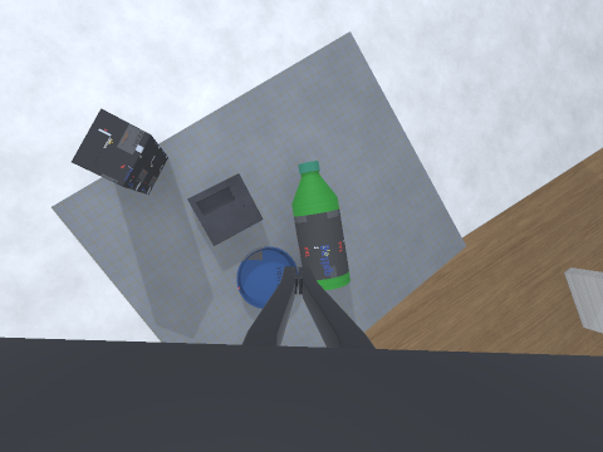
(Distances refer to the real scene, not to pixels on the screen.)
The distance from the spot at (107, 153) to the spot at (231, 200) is 160 millimeters.
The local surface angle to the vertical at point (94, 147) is 90°.
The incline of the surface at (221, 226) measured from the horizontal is 0°.
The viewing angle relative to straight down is 18°.
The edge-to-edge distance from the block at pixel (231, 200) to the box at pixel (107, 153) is 48 millimeters.
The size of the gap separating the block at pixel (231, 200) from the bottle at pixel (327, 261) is 43 millimeters.
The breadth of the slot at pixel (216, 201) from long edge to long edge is 20 millimeters.
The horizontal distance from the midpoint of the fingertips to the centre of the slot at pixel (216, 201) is 66 millimeters.
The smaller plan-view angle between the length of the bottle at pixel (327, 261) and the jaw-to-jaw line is 78°.
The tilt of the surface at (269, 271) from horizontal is 0°.
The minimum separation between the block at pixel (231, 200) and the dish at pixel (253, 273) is 33 millimeters.
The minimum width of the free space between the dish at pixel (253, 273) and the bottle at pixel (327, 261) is 7 millimeters.
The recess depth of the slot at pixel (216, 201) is 10 millimeters.
